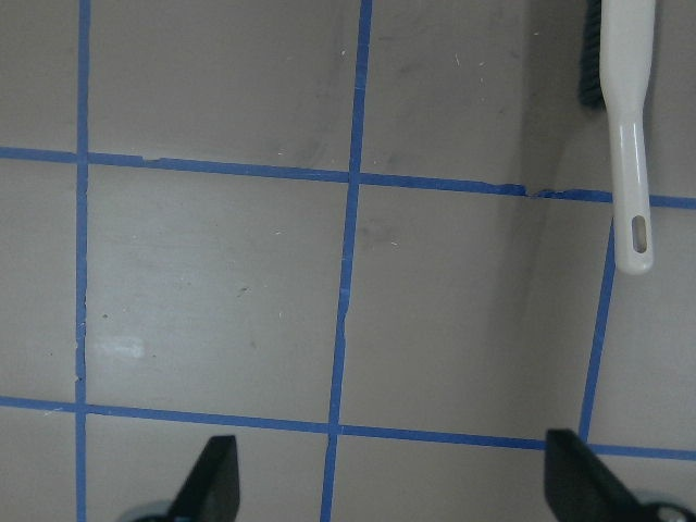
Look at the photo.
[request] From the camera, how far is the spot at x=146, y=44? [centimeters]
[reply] 43.3 centimeters, roughly.
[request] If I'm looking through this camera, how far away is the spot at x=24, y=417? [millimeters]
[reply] It's roughly 488 millimeters from the lens.
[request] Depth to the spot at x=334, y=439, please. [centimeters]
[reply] The spot at x=334, y=439 sits about 48.7 centimeters away.
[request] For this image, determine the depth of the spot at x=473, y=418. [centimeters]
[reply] Depth: 48.1 centimeters.
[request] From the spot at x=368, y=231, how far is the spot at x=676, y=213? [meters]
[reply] 0.276 meters or so.
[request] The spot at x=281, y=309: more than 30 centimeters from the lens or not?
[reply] yes
